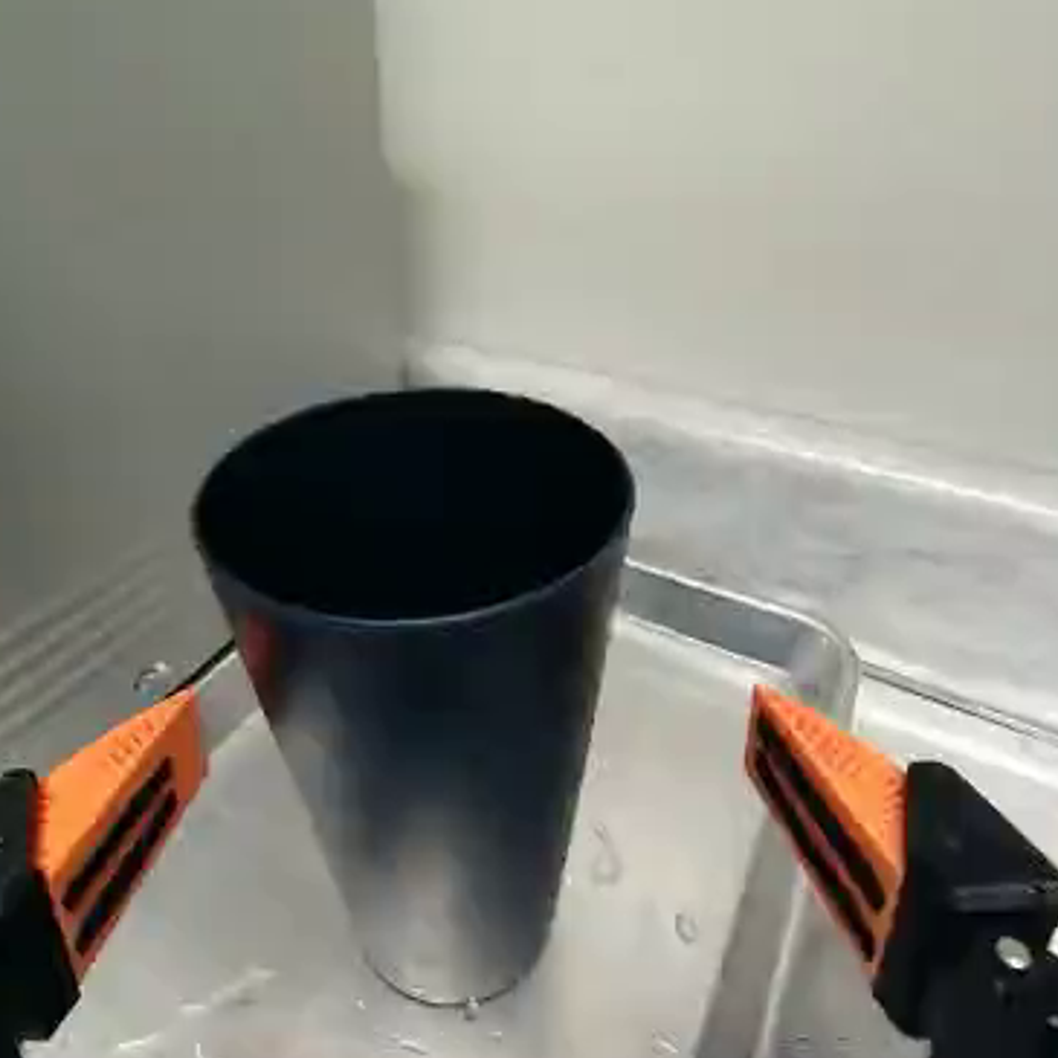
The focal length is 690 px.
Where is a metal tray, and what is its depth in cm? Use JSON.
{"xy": [230, 1056], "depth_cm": 20.2}
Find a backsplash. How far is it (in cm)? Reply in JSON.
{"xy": [911, 482], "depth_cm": 28.9}
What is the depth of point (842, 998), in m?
0.24
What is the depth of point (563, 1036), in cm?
20.5
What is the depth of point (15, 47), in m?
0.16
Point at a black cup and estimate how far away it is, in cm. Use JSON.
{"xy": [439, 723], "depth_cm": 12.8}
